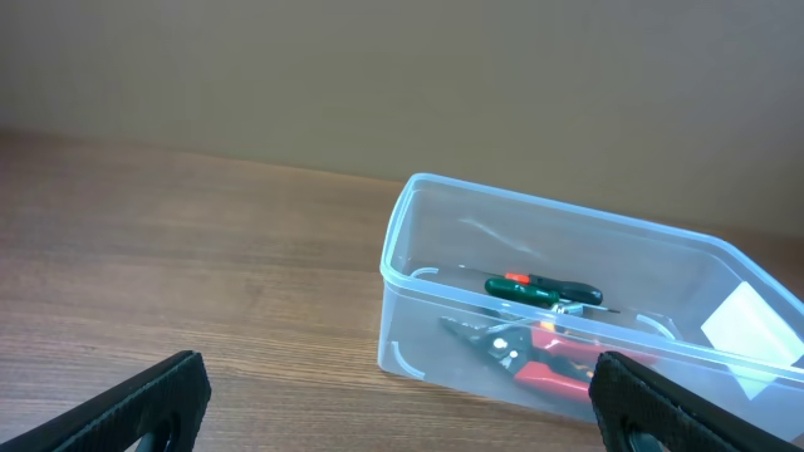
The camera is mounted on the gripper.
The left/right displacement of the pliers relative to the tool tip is 0.10 m right.
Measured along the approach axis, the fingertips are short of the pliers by 0.15 m.
